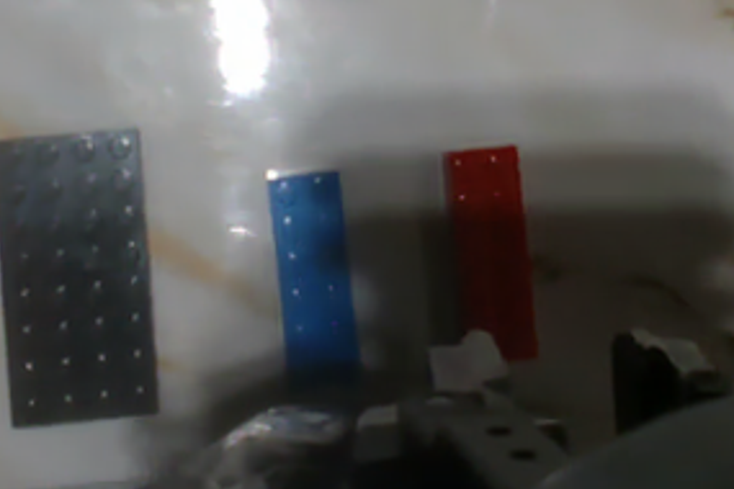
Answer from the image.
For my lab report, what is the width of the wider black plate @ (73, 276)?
3.3 centimetres.
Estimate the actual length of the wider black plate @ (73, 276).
6.4 centimetres.
